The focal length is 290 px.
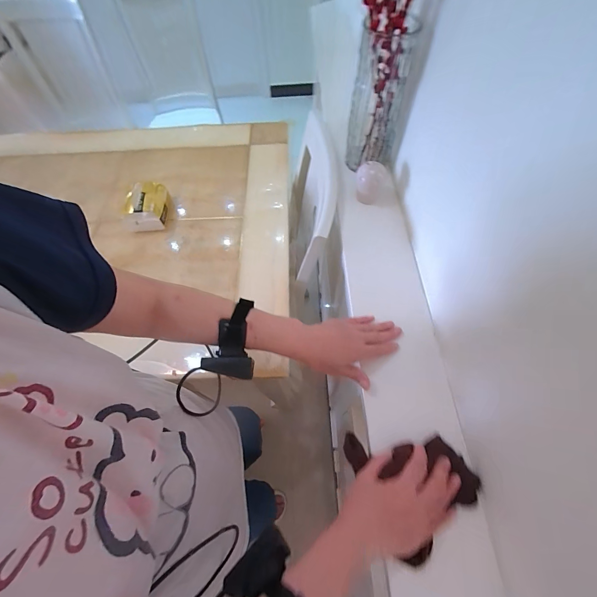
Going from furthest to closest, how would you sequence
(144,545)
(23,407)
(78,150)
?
(78,150), (144,545), (23,407)

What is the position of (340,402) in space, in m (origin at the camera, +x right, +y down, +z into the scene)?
(0.174, 0.432, 1.207)

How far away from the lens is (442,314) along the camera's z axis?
33.65 inches

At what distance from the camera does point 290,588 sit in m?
0.28

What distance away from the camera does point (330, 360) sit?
40.5 centimetres

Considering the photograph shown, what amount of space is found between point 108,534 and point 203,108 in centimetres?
220.3

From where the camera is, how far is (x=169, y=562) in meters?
0.34

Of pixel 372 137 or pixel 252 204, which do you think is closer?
pixel 372 137

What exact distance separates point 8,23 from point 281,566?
8.940 feet

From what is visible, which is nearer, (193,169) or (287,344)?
(287,344)

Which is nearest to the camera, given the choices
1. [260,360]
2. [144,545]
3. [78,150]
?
[144,545]

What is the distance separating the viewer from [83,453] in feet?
0.76

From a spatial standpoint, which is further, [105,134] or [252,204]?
[105,134]

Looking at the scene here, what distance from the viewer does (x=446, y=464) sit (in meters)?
0.37

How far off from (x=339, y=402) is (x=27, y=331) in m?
1.14

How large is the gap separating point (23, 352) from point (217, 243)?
1.941 ft

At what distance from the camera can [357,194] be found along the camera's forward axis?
0.61m

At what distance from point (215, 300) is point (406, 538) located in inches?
14.01

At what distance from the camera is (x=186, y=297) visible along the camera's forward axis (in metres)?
0.37

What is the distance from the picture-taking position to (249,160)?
0.92 meters

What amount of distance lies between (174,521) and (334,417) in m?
0.92

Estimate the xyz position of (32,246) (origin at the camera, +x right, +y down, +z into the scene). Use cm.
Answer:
(-21.2, -4.1, 23.1)

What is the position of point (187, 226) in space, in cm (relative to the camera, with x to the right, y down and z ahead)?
(-30.4, -19.8, 79.8)
